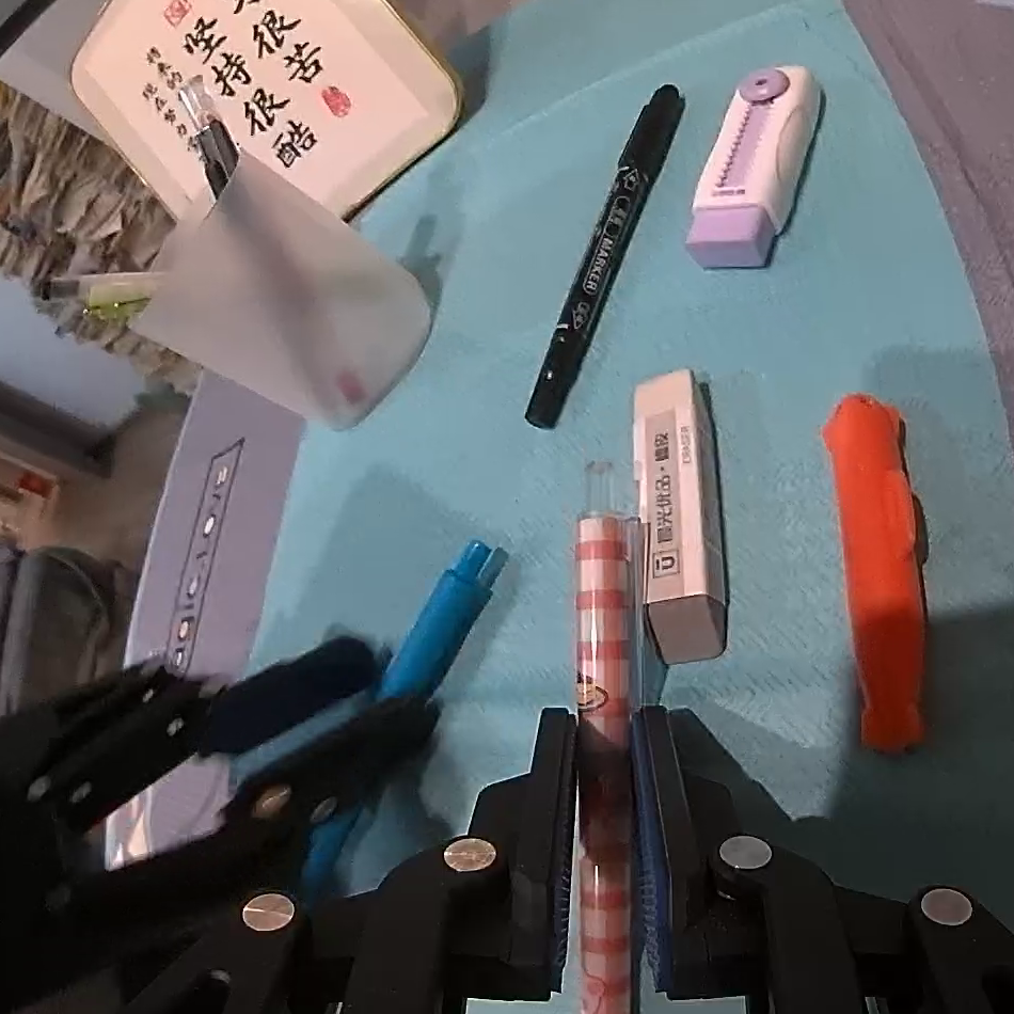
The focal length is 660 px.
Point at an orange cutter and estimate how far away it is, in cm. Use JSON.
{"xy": [883, 575], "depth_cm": 10.6}
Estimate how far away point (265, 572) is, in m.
0.244
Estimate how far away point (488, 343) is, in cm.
20.6
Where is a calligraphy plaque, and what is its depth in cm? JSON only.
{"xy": [264, 42], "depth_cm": 24.0}
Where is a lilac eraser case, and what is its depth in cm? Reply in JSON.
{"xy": [755, 170], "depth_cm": 14.7}
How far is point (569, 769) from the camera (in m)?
0.102
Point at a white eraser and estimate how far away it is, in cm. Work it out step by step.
Position in the image: (680, 522)
Edge pixels: (639, 520), (721, 515)
Size in the image = √((721 - 639)² + (520 - 515)²) = 82 px
Physical size ≈ 1.7 cm
Distance = focal length × physical size / size in the image = 660 × 1.7 / 82 = 13.7 cm
